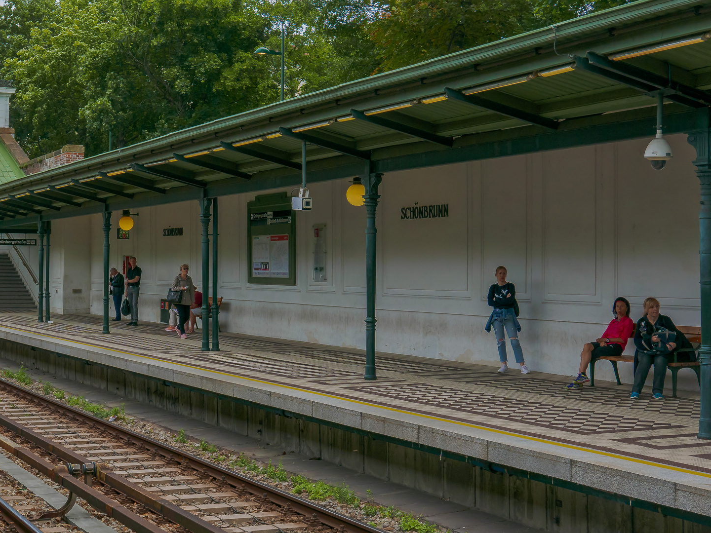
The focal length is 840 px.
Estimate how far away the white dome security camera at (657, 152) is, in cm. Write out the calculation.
Opposite edges: (660, 129), (656, 169)
Actual span ≈ 32.2 cm
Span in pixels = √((660 - 656)² + (169 - 129)²) = 40 px
Depth = focal length × actual span / span in pixels = 840 × 32.2 / 40 = 676.2 cm
